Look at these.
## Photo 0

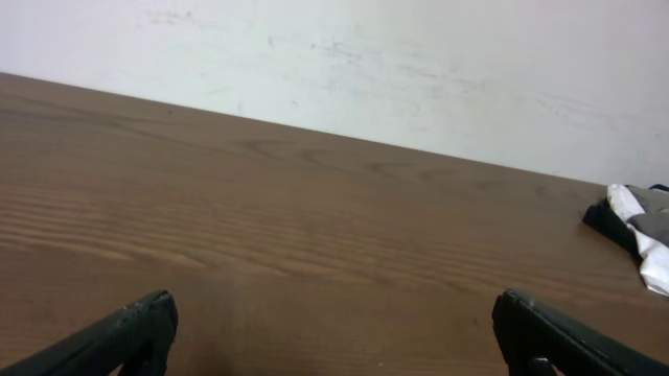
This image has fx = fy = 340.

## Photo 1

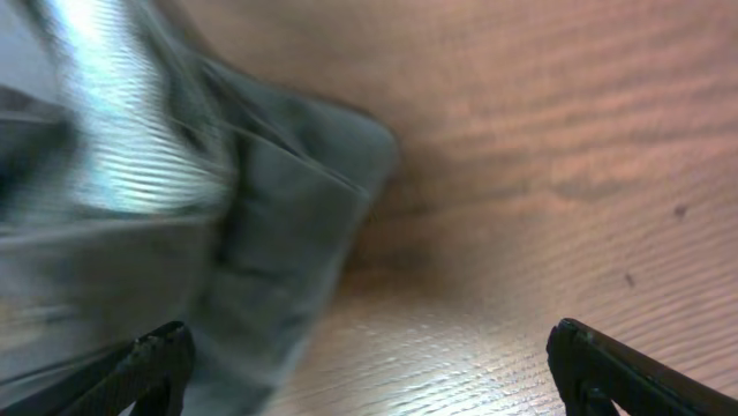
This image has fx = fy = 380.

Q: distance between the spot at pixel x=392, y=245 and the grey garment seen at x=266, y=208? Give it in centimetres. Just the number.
5.9
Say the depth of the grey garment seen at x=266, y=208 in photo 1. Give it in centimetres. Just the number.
16.7
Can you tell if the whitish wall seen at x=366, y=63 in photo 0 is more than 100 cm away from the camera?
no
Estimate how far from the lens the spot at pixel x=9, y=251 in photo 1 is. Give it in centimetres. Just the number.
16.0
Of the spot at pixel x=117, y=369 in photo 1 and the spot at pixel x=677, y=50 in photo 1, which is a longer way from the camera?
spot at pixel x=677, y=50 in photo 1
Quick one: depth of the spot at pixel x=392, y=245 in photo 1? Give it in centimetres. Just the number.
16.4
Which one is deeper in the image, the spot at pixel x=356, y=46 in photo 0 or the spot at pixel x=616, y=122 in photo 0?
spot at pixel x=616, y=122 in photo 0
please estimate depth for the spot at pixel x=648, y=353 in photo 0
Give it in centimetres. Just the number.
34.6
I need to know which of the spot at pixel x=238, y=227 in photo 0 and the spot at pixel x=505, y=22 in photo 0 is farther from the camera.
spot at pixel x=505, y=22 in photo 0
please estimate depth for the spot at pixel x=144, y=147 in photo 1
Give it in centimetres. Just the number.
16.4
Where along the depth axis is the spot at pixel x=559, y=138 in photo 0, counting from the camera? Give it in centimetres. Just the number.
68.7
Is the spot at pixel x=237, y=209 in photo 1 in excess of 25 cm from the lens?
no
